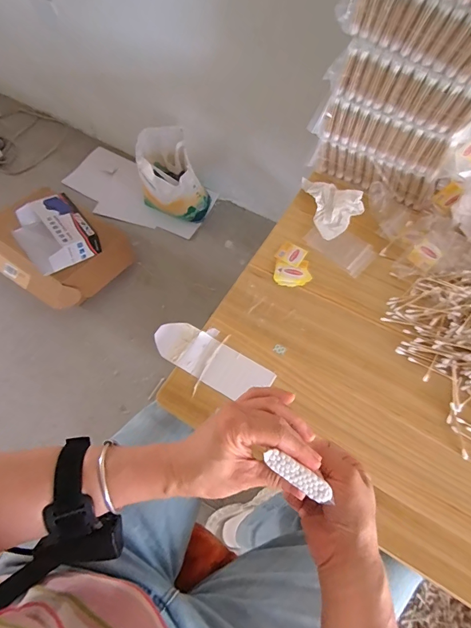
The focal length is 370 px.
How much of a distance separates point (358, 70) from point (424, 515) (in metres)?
0.63

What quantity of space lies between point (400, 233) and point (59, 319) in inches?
47.03

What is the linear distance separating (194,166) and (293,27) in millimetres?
618

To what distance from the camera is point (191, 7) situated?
1888 millimetres

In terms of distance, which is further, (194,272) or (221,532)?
(194,272)

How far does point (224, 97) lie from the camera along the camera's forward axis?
4.733 ft

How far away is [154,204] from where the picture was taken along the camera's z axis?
154.0cm

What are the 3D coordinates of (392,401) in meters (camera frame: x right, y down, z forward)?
(0.228, 0.126, 0.532)

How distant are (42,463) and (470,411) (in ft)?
1.77

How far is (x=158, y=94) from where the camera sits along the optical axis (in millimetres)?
2311

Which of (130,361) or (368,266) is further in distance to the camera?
(130,361)

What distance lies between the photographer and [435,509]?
0.47m

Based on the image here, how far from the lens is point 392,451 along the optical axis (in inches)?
19.87

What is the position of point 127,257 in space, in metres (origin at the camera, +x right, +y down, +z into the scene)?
(-0.430, -0.224, 1.473)

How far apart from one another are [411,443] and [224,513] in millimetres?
584

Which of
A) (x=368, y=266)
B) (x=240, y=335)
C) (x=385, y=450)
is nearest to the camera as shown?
(x=385, y=450)

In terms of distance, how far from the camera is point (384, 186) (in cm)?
69.4

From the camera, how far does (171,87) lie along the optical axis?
2245 mm

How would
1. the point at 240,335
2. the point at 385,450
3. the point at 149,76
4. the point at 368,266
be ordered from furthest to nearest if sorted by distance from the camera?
1. the point at 149,76
2. the point at 368,266
3. the point at 240,335
4. the point at 385,450

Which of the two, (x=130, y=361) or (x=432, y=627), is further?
(x=130, y=361)

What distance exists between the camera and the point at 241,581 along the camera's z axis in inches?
17.66

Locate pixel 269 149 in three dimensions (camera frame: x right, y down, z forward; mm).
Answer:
(143, -685, 1535)

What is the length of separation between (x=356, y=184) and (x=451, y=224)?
0.638 ft
